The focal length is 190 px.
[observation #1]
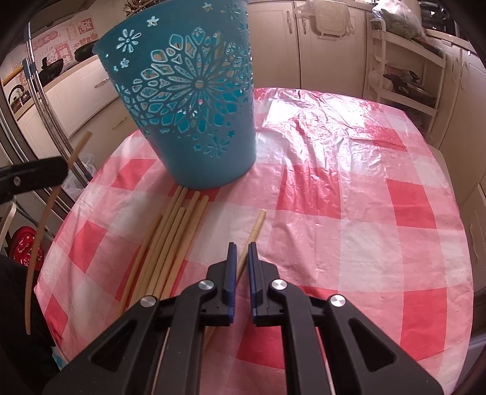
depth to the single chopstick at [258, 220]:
5.8 inches
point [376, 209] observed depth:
5.2 inches
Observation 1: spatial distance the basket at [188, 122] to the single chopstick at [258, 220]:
3.6 inches
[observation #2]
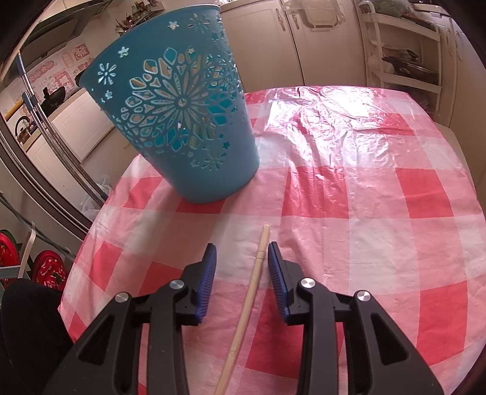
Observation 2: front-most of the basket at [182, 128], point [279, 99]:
the basket at [182, 128]
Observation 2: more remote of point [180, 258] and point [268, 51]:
point [268, 51]
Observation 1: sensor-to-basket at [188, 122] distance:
4.5 inches
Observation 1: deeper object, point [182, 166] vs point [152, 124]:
point [182, 166]
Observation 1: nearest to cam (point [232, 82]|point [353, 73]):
point [232, 82]
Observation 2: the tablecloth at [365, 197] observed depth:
5.0 inches
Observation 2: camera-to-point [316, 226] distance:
5.1 inches
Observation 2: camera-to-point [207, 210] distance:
6.9 inches
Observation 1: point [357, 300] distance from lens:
3.7 inches
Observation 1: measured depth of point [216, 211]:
6.2 inches
